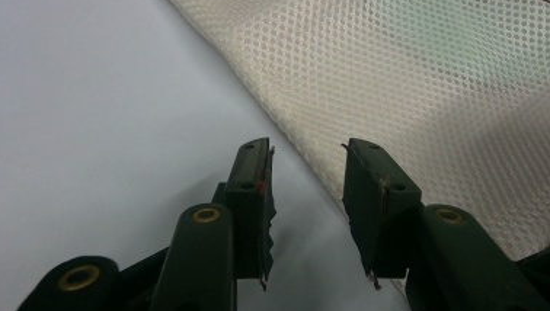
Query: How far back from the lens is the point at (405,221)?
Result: That's 7.3 centimeters.
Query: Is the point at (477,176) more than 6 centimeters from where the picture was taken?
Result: Yes.
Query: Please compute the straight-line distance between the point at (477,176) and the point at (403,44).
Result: Approximately 7.8 centimeters.
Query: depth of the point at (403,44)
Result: It's about 16.9 centimeters away.
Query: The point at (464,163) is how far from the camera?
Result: Maybe 14.7 centimeters.
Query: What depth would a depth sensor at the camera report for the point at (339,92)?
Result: Depth: 15.5 centimeters.
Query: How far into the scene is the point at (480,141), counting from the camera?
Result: The depth is 15.3 centimeters.
